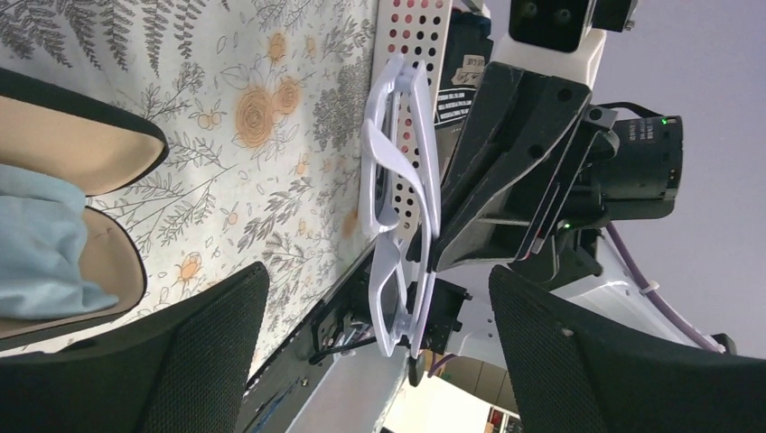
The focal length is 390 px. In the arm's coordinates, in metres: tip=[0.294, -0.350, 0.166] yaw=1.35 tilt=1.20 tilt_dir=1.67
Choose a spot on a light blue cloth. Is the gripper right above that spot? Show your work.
Light blue cloth: at (46, 292)
Going straight down, the gripper lands at: (103, 194)
Offset right in the picture ≈ -0.055 m
Offset up in the picture ≈ -0.007 m
Picture right, in the arm's axes = (cos(yaw), sin(yaw)) = (cos(1.35), sin(1.35)) = (0.219, 0.976)
Picture up, in the arm's axes = (-sin(yaw), cos(yaw)) = (-0.976, 0.219)
Move = offset right * picture right + offset up * picture up = -0.055 * (0.219, 0.976) + (-0.007) * (-0.976, 0.219) = (-0.005, -0.055) m
New position = tip + move = (0.294, -0.350) + (-0.005, -0.055) = (0.289, -0.405) m
Length of the move = sqrt((-0.005)^2 + (-0.055)^2) = 0.055 m
Lined up (within 0.02 m)? 0.055 >= 0.02, so no
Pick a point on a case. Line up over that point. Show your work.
Case: at (72, 139)
Going straight down, the gripper lands at: (103, 194)
Offset right in the picture ≈ -0.014 m
Offset up in the picture ≈ 0.038 m
Picture right, in the arm's axes = (cos(yaw), sin(yaw)) = (cos(1.35), sin(1.35)) = (0.219, 0.976)
Picture up, in the arm's axes = (-sin(yaw), cos(yaw)) = (-0.976, 0.219)
Move = offset right * picture right + offset up * picture up = -0.014 * (0.219, 0.976) + 0.038 * (-0.976, 0.219) = (-0.040, -0.005) m
New position = tip + move = (0.294, -0.350) + (-0.040, -0.005) = (0.254, -0.355) m
Length of the move = sqrt((-0.040)^2 + (-0.005)^2) = 0.040 m
Already lined up (within 0.02 m)? 0.040 >= 0.02, so no
